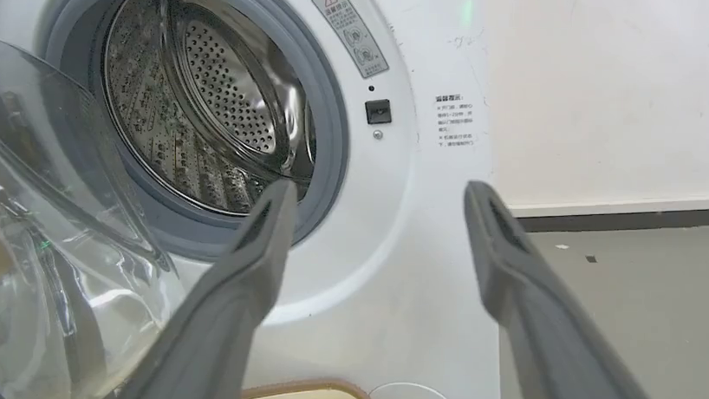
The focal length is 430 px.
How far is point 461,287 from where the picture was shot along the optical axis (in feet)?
1.431

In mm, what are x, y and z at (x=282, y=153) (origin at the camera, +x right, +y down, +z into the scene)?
(-145, -94, 854)

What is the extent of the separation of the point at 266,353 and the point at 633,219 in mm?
797

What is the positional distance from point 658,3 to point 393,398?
2.526 feet

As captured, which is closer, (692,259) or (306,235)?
(306,235)

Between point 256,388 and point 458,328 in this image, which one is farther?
point 256,388

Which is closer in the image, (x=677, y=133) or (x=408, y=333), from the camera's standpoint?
(x=408, y=333)

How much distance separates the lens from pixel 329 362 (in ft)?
1.759

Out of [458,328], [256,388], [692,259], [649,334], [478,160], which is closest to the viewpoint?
[478,160]

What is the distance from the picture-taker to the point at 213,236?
0.522 meters

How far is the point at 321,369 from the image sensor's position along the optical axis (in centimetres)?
54.6

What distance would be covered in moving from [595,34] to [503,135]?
0.247m

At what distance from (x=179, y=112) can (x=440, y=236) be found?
583 millimetres

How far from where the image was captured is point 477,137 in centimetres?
35.2

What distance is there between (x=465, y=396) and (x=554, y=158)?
548mm

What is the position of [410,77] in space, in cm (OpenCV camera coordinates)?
(4.5, -10.0, 34.1)

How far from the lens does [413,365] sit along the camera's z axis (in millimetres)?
509

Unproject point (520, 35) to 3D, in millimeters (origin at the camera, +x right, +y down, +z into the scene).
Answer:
(308, -305, 759)

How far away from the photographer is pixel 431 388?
0.522 metres

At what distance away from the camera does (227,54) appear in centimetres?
76.6

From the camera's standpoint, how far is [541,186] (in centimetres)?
89.8

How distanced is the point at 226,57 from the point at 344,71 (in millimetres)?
485

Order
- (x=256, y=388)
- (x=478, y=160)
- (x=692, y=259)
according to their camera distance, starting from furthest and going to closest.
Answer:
(x=692, y=259)
(x=256, y=388)
(x=478, y=160)
